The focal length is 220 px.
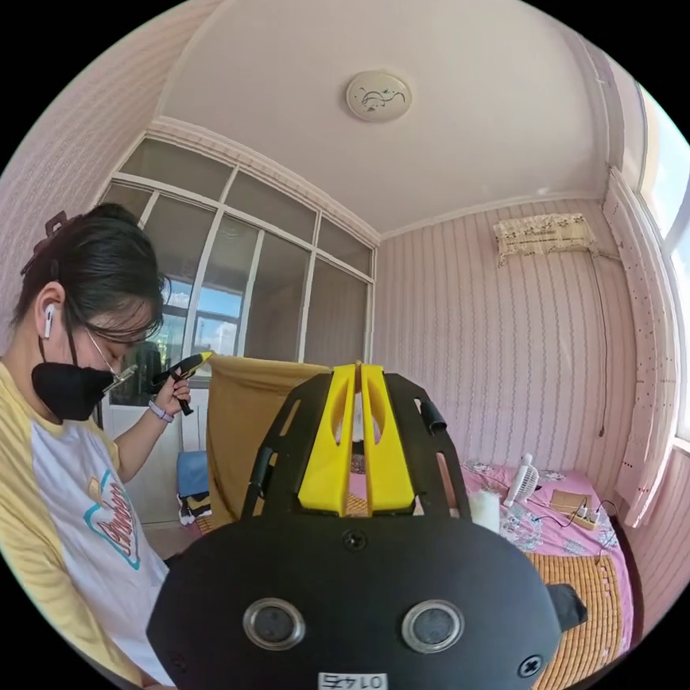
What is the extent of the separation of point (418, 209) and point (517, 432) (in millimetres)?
2418

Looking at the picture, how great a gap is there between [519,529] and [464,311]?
5.825ft

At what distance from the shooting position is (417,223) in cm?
236.6

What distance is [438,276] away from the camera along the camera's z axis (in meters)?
2.137

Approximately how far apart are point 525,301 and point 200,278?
2.573 m

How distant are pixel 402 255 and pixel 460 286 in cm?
85.8

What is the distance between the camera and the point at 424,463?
2.46 inches

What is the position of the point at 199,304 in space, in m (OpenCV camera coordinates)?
(-1.074, -0.319, 1.442)

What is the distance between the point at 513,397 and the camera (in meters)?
1.475

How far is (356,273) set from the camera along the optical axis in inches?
98.97

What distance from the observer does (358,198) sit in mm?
2128

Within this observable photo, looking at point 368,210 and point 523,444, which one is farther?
point 368,210

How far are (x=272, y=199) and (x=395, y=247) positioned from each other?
1.525m

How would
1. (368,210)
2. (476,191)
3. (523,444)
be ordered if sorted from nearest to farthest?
1. (523,444)
2. (476,191)
3. (368,210)

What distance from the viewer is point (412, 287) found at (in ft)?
7.685

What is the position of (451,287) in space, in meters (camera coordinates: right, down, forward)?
(1.039, -0.587, 2.021)

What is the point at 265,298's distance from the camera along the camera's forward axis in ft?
5.983

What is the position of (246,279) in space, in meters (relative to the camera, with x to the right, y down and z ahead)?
(-0.811, -0.546, 1.701)

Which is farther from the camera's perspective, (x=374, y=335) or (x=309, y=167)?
(x=374, y=335)

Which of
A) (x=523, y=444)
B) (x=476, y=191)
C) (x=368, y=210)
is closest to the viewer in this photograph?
(x=523, y=444)

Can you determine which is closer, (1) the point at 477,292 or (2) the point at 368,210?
(1) the point at 477,292

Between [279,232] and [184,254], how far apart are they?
0.852m

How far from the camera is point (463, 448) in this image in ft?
5.521
